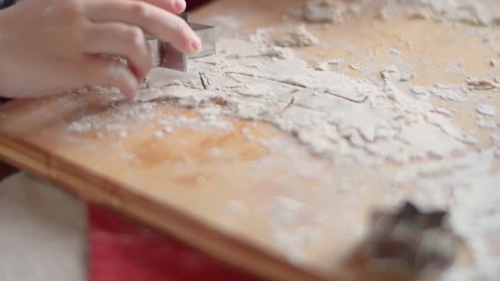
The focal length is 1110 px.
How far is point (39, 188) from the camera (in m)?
0.482
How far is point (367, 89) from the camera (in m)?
0.522
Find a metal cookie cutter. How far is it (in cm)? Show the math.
Position in the image: (179, 56)
Endpoints: (152, 60), (214, 34)
Apparent size = √((214 - 152)² + (60 - 34)²) = 67 px
True size ≈ 3.2 cm
Distance = focal length · true size / apparent size = 1110 · 3.2 / 67 = 53.0 cm
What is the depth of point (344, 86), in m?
0.524
